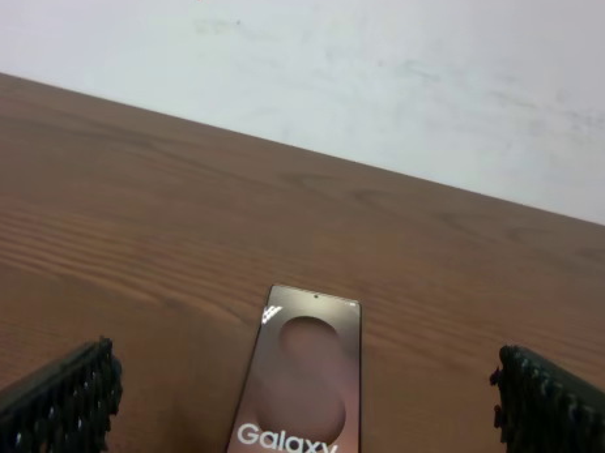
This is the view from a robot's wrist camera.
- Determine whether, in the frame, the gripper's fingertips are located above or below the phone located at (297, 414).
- In the frame, the gripper's fingertips are above the phone located at (297, 414).
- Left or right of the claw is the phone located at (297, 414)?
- Confirmed: left.
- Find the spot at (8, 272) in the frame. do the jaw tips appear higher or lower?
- In the frame, the jaw tips appear lower than the spot at (8, 272).
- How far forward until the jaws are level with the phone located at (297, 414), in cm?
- 10.7 centimetres along the approach axis.
